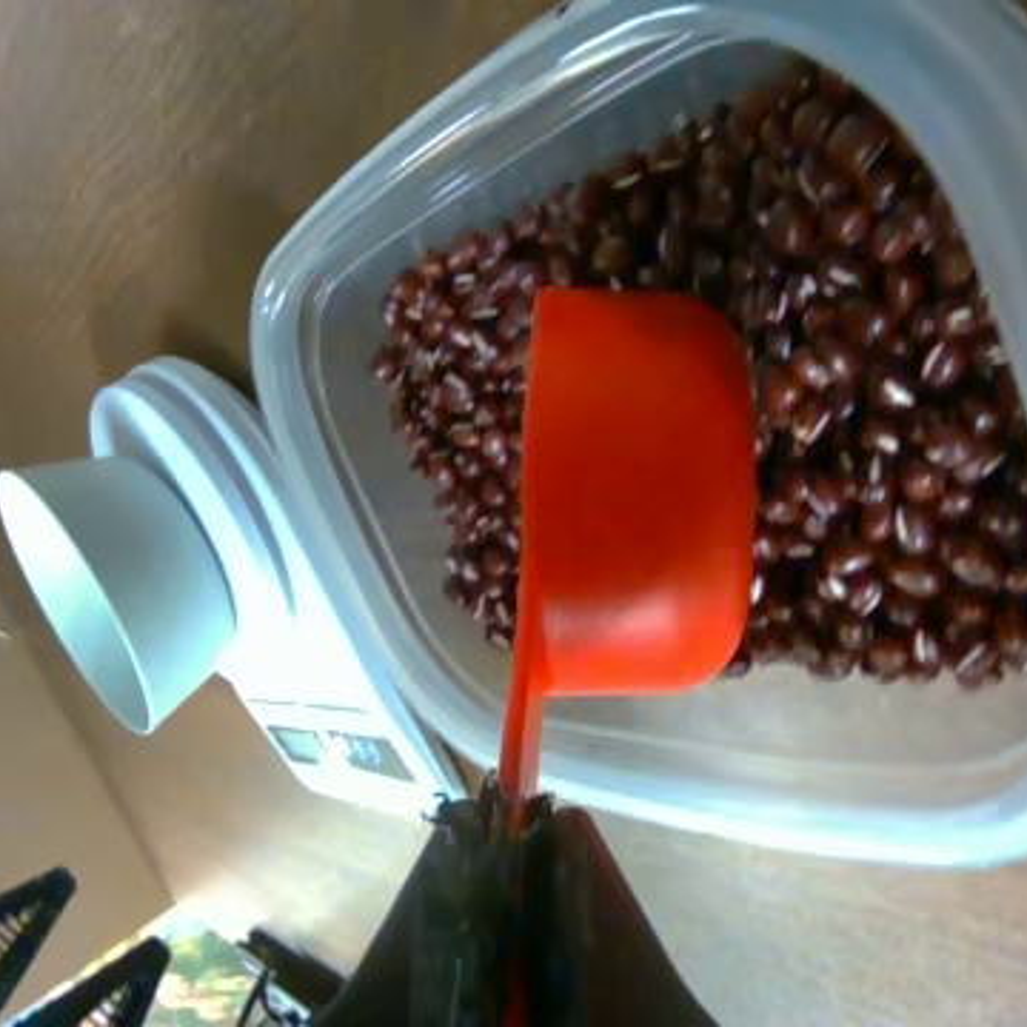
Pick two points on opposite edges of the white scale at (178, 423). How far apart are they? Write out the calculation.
True size ≈ 22.0 cm
Opposite edges: (138, 368), (393, 810)
Size in the image = √((393 - 138)² + (810 - 368)²) = 510 px
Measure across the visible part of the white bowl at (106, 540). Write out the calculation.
True size ≈ 10.1 cm
Opposite edges: (64, 463), (189, 694)
Size in the image = √((189 - 64)² + (694 - 463)²) = 263 px
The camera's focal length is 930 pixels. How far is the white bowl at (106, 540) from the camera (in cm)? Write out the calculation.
Depth = focal length × true size / size in the image = 930 × 10.1 / 263 = 35.7 cm
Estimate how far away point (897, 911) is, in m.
0.24
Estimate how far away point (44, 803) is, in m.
1.08
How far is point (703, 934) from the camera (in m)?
0.31
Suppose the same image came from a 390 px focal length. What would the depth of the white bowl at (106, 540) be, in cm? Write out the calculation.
Depth = focal length × true size / size in the image = 390 × 10.1 / 263 = 15.0 cm
